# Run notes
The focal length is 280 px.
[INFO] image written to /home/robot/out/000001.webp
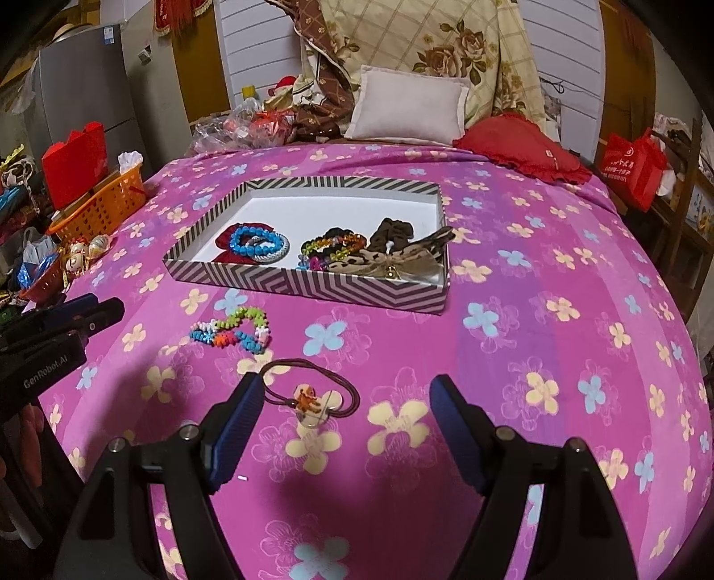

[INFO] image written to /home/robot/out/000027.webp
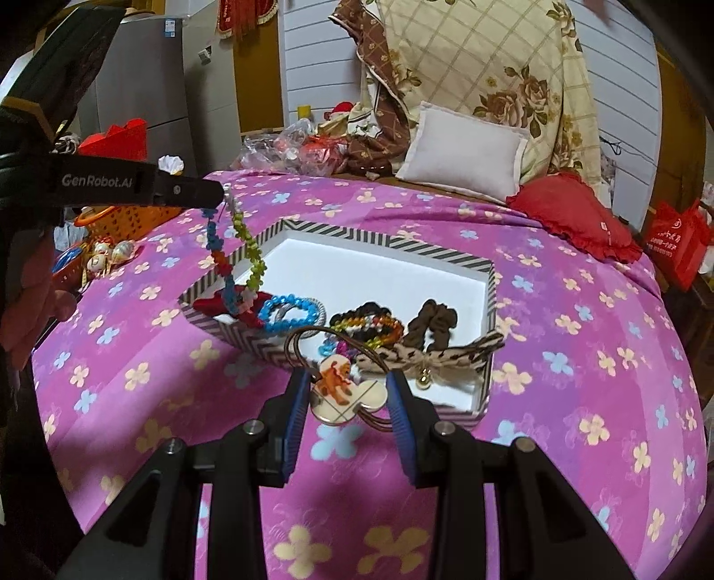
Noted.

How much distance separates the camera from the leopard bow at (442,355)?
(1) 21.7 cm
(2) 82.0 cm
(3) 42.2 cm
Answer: (1)
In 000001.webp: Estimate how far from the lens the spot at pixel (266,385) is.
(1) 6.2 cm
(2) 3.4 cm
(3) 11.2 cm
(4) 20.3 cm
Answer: (4)
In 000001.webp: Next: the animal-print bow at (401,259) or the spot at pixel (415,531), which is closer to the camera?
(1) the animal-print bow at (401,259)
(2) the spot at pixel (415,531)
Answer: (2)
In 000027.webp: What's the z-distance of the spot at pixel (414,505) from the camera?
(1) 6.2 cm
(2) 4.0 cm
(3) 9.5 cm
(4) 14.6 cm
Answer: (4)
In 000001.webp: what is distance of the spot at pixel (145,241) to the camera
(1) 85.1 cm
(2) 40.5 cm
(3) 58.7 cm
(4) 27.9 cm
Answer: (2)
